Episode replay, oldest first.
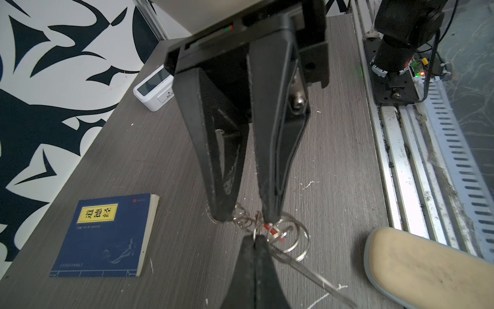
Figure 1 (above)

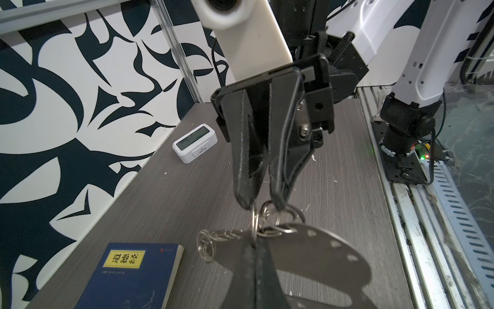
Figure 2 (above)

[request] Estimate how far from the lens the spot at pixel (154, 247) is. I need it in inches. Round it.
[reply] From the viewpoint of this photo, the spot at pixel (154, 247) is 15in away.
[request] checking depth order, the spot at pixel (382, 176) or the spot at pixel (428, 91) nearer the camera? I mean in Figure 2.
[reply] Between the spot at pixel (382, 176) and the spot at pixel (428, 91), the one that comes first in depth is the spot at pixel (428, 91).
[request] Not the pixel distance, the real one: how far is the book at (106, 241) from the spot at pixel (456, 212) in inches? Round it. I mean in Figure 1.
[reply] In the real scene, the book at (106, 241) and the spot at pixel (456, 212) are separated by 23in, point to point.
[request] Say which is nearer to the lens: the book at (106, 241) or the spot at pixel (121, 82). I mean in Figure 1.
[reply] For the book at (106, 241) versus the spot at pixel (121, 82), closer to the camera is the book at (106, 241).
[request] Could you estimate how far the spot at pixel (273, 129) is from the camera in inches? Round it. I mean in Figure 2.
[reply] The image puts the spot at pixel (273, 129) at a depth of 4in.
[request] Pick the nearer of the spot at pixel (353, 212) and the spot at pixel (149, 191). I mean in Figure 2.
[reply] The spot at pixel (353, 212) and the spot at pixel (149, 191) differ in depth, and the closer of them is the spot at pixel (353, 212).
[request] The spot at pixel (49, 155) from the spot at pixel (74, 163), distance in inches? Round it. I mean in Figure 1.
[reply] Taking depth into account, the spot at pixel (49, 155) and the spot at pixel (74, 163) are 2in apart.
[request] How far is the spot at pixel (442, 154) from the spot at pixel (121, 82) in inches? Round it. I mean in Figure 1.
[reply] The distance from the spot at pixel (442, 154) to the spot at pixel (121, 82) is 34in.
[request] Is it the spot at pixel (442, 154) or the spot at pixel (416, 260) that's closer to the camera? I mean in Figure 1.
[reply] When the spot at pixel (442, 154) and the spot at pixel (416, 260) are compared by distance to the camera, the closer is the spot at pixel (416, 260).
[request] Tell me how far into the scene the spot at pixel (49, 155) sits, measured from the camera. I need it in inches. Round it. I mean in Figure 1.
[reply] From the lens, the spot at pixel (49, 155) is about 17in away.
